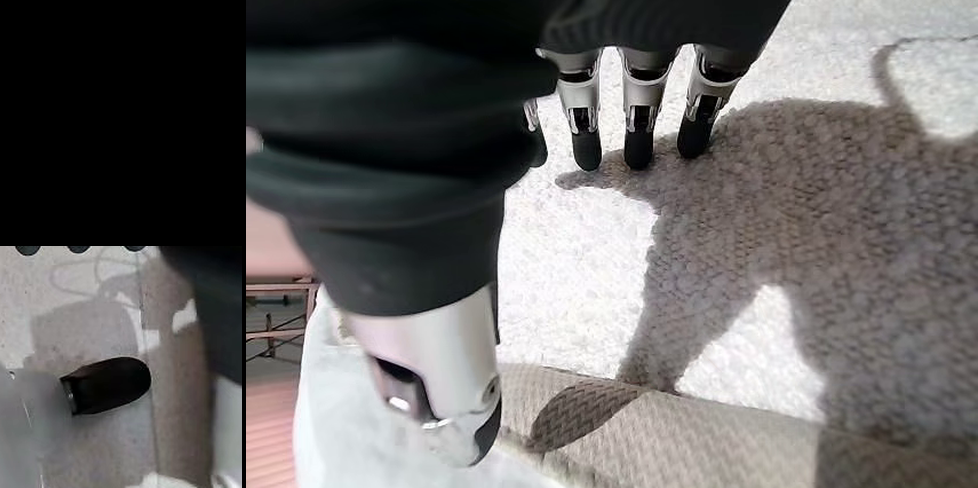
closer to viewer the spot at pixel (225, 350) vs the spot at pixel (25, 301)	spot at pixel (225, 350)
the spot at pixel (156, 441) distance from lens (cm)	56.1
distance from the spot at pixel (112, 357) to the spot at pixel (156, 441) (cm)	13.2
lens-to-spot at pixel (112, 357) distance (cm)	55.7
